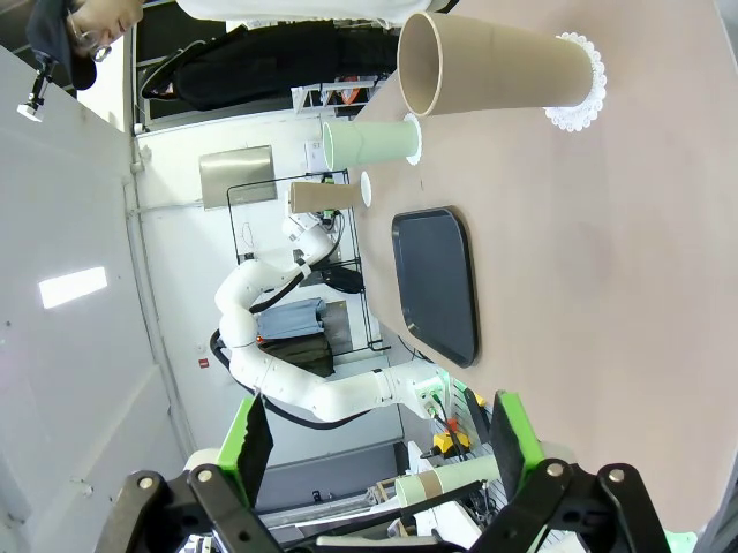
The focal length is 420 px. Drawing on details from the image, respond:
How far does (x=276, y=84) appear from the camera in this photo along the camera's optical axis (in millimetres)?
2258

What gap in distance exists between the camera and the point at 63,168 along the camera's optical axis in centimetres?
240.0

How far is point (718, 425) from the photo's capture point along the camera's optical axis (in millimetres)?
230

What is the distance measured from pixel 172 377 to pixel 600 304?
4.835 m

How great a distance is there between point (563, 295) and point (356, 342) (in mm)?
4445

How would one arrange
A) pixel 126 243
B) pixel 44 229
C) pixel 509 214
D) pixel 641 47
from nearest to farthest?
pixel 641 47, pixel 509 214, pixel 44 229, pixel 126 243

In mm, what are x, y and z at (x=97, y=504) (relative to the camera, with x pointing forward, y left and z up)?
(2089, 1837, -1454)

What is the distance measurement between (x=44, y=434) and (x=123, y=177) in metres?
2.896

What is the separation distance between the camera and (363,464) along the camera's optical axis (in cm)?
522.2

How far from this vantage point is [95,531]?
192.3 centimetres

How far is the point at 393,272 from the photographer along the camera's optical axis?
3.315ft

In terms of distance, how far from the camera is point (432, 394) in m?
1.154

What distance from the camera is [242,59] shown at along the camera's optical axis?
6.752 feet

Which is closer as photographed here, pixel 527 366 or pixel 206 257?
pixel 527 366

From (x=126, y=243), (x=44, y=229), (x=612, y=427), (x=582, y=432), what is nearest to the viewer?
(x=612, y=427)

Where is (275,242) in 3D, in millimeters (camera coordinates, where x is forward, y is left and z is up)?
(4430, 1051, 482)

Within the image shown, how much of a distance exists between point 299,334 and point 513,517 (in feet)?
14.487

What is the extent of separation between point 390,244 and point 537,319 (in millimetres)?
568

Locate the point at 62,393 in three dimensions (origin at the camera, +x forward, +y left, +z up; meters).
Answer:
(2.078, 1.965, -0.677)

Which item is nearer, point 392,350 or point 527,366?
point 527,366

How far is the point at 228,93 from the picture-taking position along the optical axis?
2239 millimetres

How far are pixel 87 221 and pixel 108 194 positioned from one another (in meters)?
0.647

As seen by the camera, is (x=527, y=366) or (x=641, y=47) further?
(x=527, y=366)
